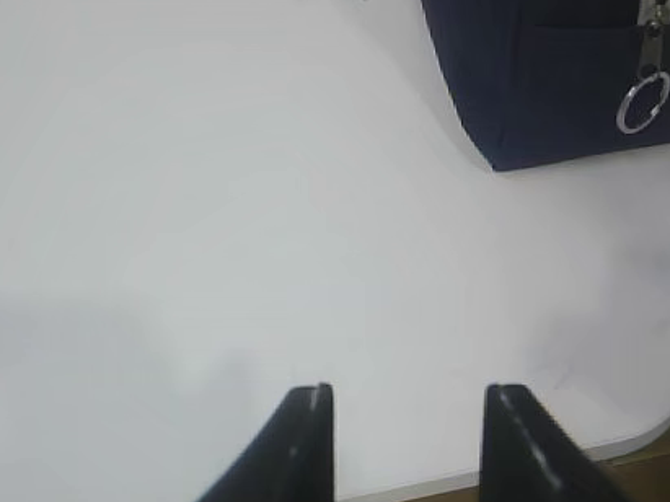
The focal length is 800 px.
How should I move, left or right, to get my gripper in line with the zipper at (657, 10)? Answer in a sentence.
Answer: From the hand's current position, the zipper at (657, 10) is to the right.
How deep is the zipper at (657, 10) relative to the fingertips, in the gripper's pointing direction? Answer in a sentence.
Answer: Moving straight along its axis, the tool tip reaches the level of the zipper at (657, 10) after 25.6 centimetres.
